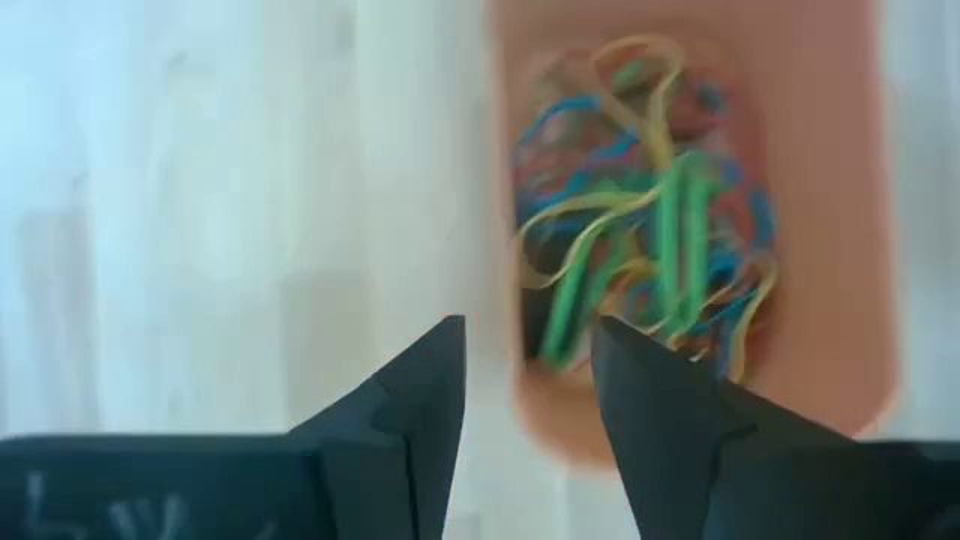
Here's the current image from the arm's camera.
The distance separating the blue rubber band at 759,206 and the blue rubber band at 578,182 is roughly 3.4 in.
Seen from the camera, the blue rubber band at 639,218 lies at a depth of 8.9 in.
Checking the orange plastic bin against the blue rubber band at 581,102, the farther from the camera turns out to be the blue rubber band.
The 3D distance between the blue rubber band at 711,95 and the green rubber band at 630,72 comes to 1.6 in.
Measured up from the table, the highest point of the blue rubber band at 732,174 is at 1.0 in.
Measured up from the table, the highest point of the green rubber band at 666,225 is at 1.2 in.
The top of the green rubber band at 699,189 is 1.3 in above the table.
